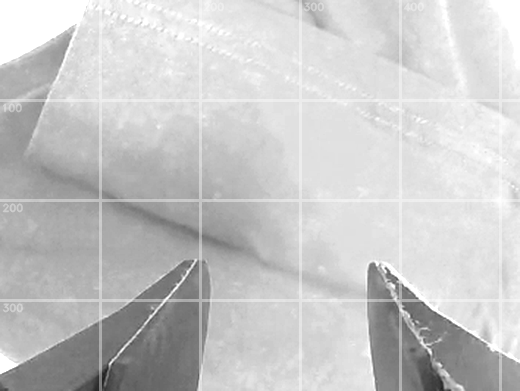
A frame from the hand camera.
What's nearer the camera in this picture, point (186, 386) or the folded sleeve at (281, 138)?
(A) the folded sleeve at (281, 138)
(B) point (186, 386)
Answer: B
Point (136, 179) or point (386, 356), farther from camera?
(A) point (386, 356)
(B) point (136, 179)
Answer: B
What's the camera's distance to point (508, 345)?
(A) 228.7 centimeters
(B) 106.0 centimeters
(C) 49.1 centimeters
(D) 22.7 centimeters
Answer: D
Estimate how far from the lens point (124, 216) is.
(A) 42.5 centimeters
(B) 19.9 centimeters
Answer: B
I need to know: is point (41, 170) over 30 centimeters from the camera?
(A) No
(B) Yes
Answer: A
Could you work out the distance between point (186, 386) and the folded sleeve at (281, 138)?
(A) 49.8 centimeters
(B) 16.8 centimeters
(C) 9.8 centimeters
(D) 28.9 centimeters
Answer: C
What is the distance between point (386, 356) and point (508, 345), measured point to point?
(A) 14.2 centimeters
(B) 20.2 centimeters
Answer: A
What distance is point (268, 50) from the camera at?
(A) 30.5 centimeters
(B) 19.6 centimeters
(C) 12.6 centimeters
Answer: B
